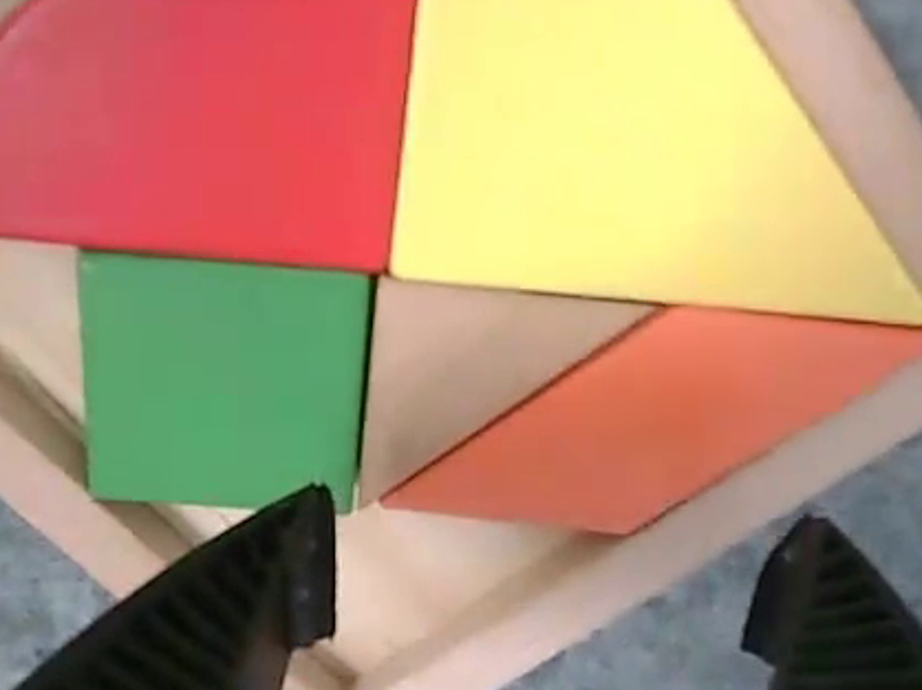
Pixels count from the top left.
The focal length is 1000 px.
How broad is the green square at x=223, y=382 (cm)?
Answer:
roughly 4 centimetres
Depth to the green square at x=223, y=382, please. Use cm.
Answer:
roughly 14 centimetres
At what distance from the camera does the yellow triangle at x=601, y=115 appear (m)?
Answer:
roughly 0.12 metres
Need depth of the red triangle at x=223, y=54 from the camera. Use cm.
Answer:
roughly 12 centimetres
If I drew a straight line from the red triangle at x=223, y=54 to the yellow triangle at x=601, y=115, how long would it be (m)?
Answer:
roughly 0.05 metres
